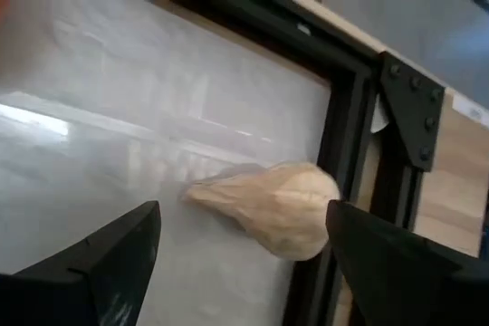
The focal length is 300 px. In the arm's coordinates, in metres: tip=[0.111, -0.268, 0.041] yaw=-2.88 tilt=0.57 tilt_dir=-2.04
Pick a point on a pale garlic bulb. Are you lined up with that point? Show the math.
Pale garlic bulb: at (281, 210)
Where the gripper would land: (231, 213)
Offset right in the image ≈ 0.014 m
Offset up in the image ≈ 0.002 m
Image right, in the arm's axes = (cos(yaw), sin(yaw)) = (cos(-2.88), sin(-2.88)) = (-0.966, -0.259)
Image up, in the arm's axes = (-sin(yaw), cos(yaw)) = (0.259, -0.966)
Move = offset right × image right + offset up × image up = 0.014 × (-0.966, -0.259) + 0.002 × (0.259, -0.966) = (-0.013, -0.006) m
New position = tip + move = (0.111, -0.268) + (-0.013, -0.006) = (0.098, -0.274) m
Length of the move = √((-0.013)² + (-0.006)²) = 0.014 m
Lined up (within 0.02 m)? 0.014 < 0.02, so yes
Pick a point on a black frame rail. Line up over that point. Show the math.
Black frame rail: at (349, 136)
Where the gripper would land: (231, 213)
Offset right in the image ≈ 0.078 m
Offset up in the image ≈ 0.038 m
Image right, in the arm's axes = (cos(yaw), sin(yaw)) = (cos(-2.88), sin(-2.88)) = (-0.966, -0.259)
Image up, in the arm's axes = (-sin(yaw), cos(yaw)) = (0.259, -0.966)
Move = offset right × image right + offset up × image up = 0.078 × (-0.966, -0.259) + 0.038 × (0.259, -0.966) = (-0.066, -0.057) m
New position = tip + move = (0.111, -0.268) + (-0.066, -0.057) = (0.045, -0.325) m
Length of the move = √((-0.066)² + (-0.057)²) = 0.087 m
Lined up before moving (within 0.02 m)? 0.087 ≥ 0.02, so no
